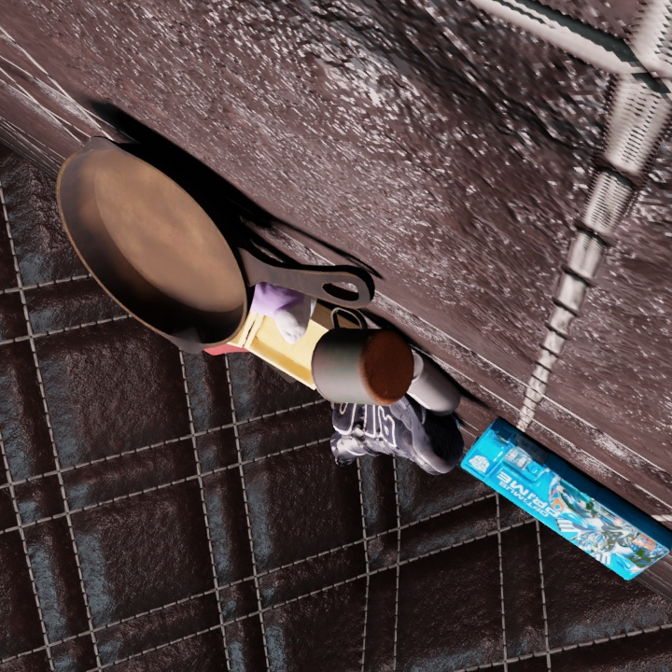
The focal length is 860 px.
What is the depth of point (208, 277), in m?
0.765
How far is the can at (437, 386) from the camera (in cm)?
98.6
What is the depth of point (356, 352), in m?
0.884
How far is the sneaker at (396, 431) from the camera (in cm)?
110.2
